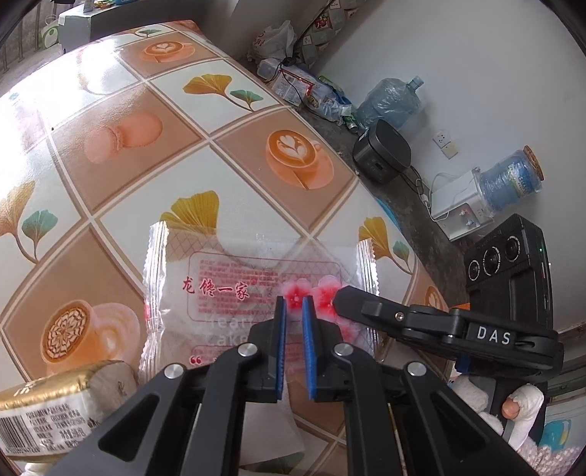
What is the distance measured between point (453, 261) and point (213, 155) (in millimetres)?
1543

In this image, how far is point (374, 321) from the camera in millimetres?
129

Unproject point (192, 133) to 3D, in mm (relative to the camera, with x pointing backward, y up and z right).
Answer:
(-146, 75, -71)

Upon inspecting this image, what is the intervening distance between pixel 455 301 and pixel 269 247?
141.4cm

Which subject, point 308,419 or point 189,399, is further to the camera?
point 308,419

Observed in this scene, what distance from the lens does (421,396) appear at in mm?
51

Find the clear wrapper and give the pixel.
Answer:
(252,282)

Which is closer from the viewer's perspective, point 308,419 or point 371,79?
point 308,419

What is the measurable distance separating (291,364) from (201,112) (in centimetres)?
18.7

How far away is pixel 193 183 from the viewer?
0.133 m

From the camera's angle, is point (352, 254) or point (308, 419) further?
point (352, 254)

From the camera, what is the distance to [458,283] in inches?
47.07

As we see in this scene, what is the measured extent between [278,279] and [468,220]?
4.826 feet

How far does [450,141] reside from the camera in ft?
3.669

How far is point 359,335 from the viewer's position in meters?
0.139

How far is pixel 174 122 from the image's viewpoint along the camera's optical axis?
0.143 m

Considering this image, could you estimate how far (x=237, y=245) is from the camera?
131 millimetres

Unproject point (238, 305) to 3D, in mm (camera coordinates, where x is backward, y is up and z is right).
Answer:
(-118, -35, -29)
